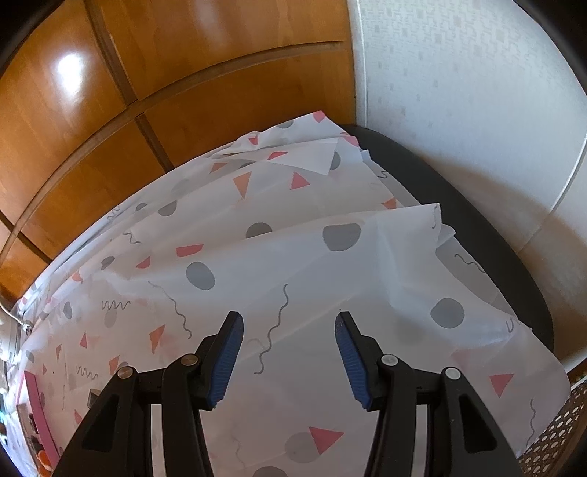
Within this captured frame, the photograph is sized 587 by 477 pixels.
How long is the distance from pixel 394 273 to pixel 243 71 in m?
0.357

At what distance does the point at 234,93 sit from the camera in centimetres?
28.7

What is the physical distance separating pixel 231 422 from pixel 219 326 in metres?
0.093

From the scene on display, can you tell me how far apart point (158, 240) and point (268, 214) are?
5.97 inches

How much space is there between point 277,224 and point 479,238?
0.846 feet

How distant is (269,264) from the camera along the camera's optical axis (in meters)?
0.193

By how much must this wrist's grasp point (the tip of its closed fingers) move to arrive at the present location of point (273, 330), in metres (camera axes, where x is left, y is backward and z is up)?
(0.015, -0.062, -0.029)

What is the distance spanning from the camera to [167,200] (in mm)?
319

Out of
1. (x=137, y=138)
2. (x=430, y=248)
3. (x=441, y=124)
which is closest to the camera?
(x=430, y=248)

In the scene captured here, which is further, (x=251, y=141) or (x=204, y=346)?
(x=251, y=141)

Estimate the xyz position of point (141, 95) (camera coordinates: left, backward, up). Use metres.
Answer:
(0.221, -0.218, 0.241)

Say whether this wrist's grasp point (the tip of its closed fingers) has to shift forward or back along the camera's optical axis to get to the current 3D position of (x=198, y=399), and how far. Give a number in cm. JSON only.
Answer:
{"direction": "back", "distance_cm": 6.8}

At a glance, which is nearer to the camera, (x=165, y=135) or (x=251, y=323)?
(x=251, y=323)

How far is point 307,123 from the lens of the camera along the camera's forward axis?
26.6 centimetres

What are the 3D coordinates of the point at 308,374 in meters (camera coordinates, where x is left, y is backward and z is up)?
(-0.017, -0.169, -0.098)

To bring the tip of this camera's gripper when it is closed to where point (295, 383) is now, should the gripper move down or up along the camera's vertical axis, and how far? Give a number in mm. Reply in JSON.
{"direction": "down", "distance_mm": 69}

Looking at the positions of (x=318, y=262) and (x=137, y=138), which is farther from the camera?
(x=137, y=138)

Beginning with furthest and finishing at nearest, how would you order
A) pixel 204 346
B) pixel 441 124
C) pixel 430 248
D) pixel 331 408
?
pixel 441 124, pixel 430 248, pixel 331 408, pixel 204 346

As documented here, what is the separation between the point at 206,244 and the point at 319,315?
0.515 feet

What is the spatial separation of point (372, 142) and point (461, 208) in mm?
192

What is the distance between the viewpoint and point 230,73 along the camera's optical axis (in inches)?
10.16

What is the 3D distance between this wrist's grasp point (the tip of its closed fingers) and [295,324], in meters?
0.066

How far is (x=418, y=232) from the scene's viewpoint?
0.175m

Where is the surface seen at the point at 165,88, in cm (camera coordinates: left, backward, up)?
(18.6, -23.1, 25.3)

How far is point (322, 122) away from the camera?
0.859 feet

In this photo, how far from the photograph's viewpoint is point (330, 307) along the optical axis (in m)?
0.193

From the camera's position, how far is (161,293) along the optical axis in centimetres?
22.6
